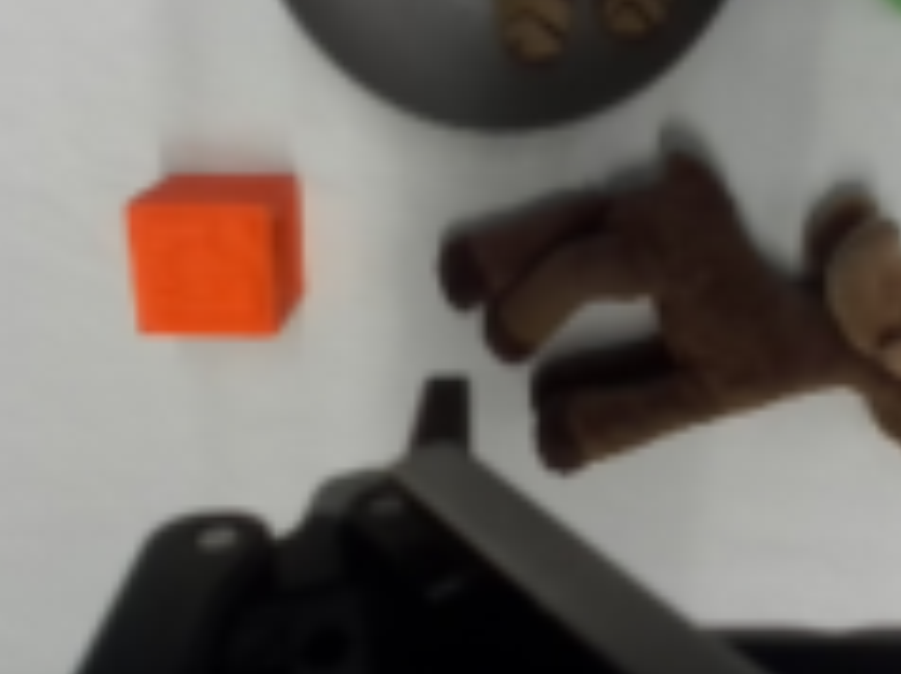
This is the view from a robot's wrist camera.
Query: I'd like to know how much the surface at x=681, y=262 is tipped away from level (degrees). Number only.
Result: 15
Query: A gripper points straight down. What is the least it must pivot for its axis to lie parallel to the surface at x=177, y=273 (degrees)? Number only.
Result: 88
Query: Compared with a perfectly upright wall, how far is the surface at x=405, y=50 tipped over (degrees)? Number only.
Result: 33
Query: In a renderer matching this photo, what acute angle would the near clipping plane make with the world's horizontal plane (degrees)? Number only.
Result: 22
